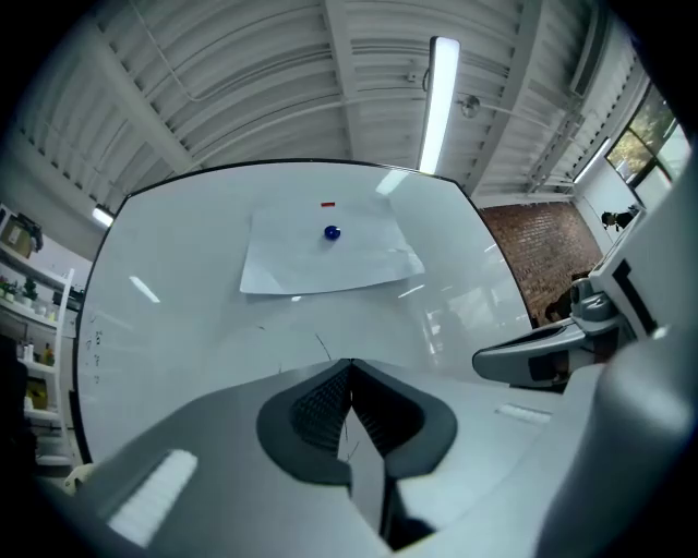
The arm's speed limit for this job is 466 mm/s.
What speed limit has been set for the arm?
The arm's speed limit is 466 mm/s.
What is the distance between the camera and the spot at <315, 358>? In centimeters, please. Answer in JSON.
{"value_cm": 19.9}
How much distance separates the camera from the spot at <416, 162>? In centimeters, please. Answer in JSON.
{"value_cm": 153.1}
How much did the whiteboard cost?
I can't tell what the whiteboard cost from a photo.
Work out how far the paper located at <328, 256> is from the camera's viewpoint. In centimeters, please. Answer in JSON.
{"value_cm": 26.2}
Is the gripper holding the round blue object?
No, the round blue object is on the paper, away from the gripper.
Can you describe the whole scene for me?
A gripper with dark fingers points toward a whiteboard that has a sheet of white paper, a round blue object and a small red piece on it. Shelves with assorted items stand on the left, and a brick wall and a window are on the right. Above is a white ceiling with beams and a long bright light.
